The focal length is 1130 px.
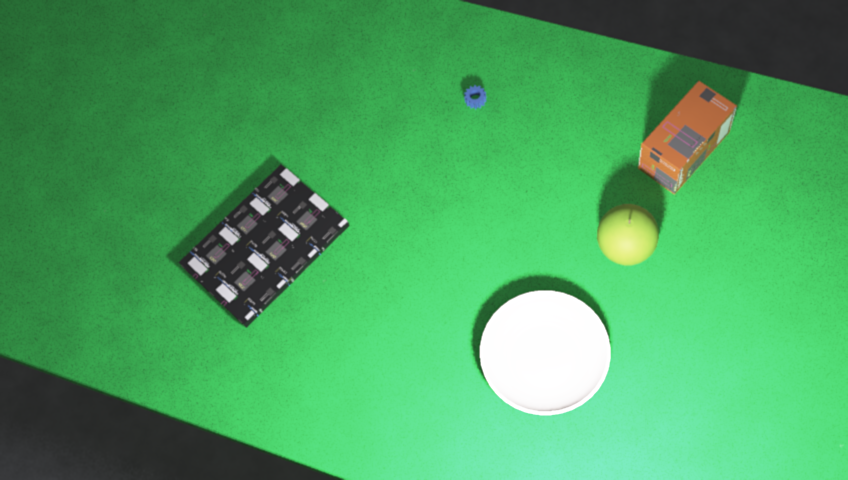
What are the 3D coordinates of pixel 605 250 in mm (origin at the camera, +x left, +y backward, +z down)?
(-238, -1483, 14)

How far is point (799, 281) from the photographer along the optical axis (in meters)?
1.48

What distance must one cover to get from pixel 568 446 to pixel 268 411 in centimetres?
39.6

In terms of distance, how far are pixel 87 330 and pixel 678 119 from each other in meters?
0.86

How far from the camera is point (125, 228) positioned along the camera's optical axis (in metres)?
1.63

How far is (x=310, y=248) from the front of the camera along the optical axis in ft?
5.14

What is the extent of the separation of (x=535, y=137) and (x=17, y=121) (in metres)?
0.79

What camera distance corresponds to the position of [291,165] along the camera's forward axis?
1.64m

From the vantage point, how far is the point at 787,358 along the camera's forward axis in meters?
1.45

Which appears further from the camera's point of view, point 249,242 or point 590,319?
point 249,242

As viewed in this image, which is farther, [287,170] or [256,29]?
[256,29]

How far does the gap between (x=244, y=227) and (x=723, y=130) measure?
2.214 feet

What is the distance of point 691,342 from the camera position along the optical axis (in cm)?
146.8

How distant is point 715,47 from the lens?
2.51m

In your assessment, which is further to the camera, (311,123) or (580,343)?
(311,123)

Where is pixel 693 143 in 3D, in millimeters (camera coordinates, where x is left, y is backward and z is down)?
(-356, -1494, -127)

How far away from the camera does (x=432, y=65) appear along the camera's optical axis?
167.7cm
